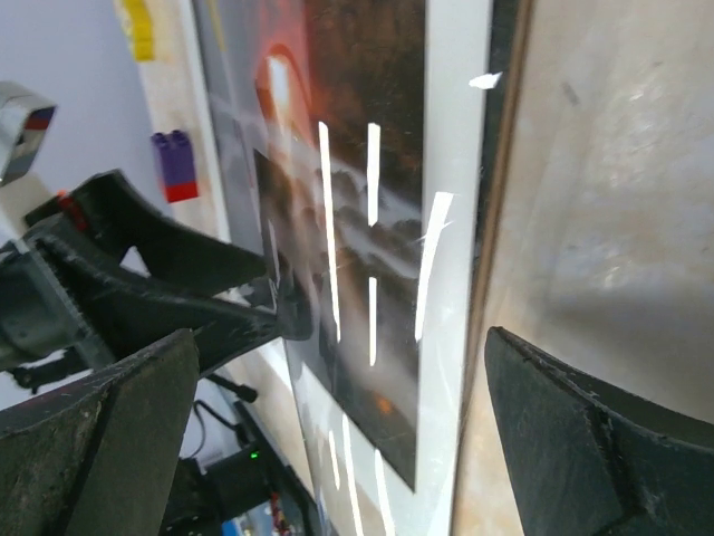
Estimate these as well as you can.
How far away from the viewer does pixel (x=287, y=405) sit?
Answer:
42.6 centimeters
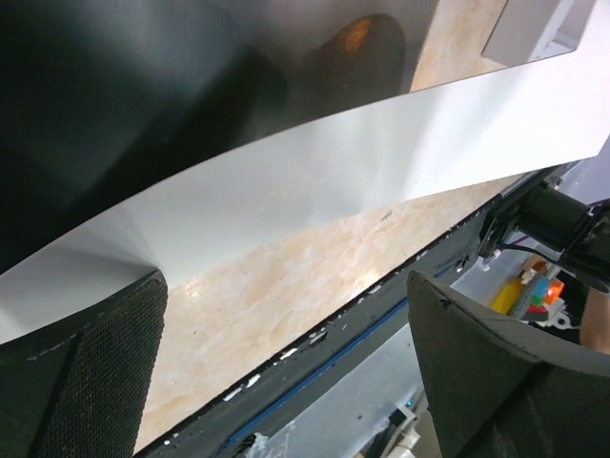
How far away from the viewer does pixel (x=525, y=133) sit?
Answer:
14.9 centimeters
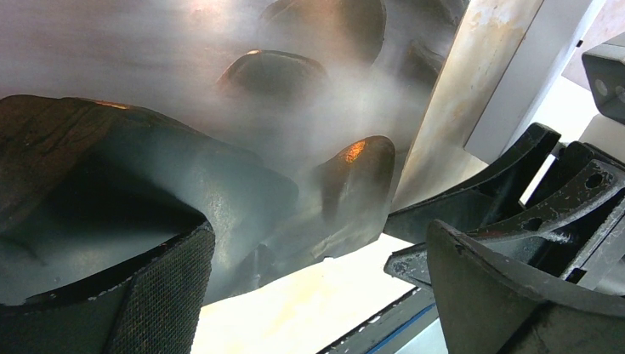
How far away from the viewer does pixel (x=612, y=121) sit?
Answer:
19.9 centimeters
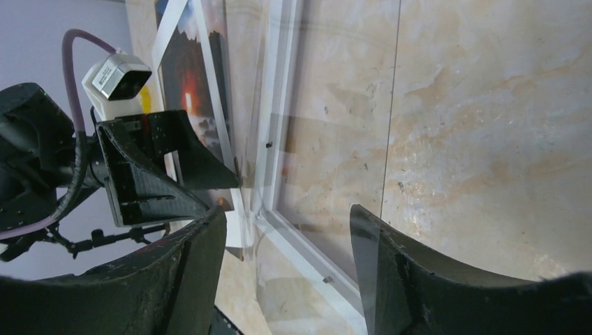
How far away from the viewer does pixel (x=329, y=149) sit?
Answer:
24.0 centimeters
